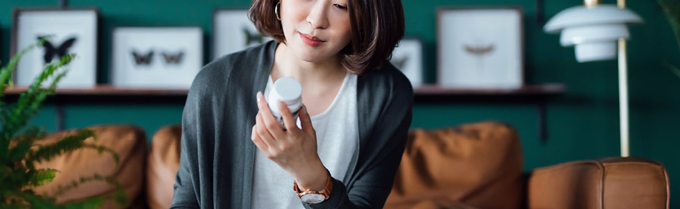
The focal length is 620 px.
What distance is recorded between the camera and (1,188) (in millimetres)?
570

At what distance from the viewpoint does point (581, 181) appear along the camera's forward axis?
1.55m

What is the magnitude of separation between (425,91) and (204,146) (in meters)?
1.42

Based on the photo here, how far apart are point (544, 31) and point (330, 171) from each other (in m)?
1.73

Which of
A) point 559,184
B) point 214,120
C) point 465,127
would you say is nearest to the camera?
point 214,120

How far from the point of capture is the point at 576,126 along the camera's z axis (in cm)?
269

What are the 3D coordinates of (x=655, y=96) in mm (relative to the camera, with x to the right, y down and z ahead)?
(1361, -33, 2691)

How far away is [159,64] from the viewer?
2547 mm

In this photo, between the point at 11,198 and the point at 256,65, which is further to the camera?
the point at 256,65

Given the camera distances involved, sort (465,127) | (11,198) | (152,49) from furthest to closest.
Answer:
(152,49) > (465,127) > (11,198)

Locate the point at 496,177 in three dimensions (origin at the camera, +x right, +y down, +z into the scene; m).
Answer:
(0.49, 0.23, 1.97)

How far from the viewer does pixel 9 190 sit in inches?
22.3

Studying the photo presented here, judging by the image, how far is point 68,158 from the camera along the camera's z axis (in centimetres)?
188

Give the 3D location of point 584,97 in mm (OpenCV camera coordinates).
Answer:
(1047, -28, 2678)

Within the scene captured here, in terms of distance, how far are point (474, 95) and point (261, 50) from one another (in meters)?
1.52

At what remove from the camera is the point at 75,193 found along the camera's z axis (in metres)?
1.82

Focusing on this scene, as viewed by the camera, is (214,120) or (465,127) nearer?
(214,120)

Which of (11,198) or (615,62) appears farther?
(615,62)

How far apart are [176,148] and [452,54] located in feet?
4.00

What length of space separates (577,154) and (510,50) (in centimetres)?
56

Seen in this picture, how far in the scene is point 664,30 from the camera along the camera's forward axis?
2680mm

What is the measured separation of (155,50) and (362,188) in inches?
63.6

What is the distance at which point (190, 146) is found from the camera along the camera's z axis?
3.82ft
